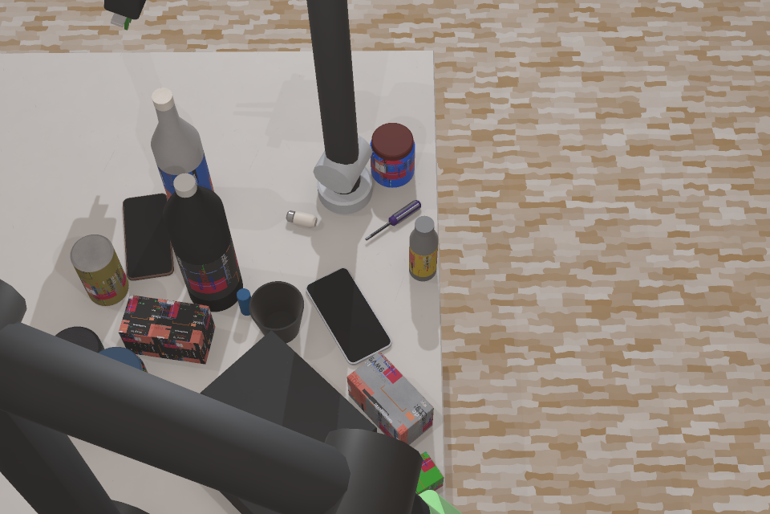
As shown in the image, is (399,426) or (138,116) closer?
(399,426)

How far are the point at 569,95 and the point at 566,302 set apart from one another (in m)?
0.588

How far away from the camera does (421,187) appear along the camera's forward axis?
6.346ft

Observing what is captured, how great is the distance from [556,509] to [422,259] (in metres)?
0.841

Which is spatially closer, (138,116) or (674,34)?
(138,116)

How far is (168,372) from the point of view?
1.773 meters

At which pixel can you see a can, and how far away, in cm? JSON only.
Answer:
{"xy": [99, 270], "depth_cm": 172.9}

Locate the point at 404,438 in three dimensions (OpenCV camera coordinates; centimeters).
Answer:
(2.9, 26.4, 166.7)

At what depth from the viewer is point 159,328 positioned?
67.92 inches

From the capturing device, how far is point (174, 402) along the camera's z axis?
990 millimetres

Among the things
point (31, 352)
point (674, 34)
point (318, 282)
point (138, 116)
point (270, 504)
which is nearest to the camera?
point (31, 352)

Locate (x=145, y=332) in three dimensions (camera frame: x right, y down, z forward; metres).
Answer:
(-0.361, 0.114, 1.722)

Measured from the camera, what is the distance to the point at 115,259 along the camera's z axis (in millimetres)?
1757

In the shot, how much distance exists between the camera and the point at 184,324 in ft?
5.669

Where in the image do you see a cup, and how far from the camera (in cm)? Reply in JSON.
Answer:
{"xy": [277, 309], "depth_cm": 181.4}

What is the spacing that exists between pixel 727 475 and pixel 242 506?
4.044 ft

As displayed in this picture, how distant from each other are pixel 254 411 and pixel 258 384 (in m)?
0.042

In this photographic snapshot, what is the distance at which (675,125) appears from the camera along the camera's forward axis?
284.7 cm

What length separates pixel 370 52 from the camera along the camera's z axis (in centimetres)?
207.7
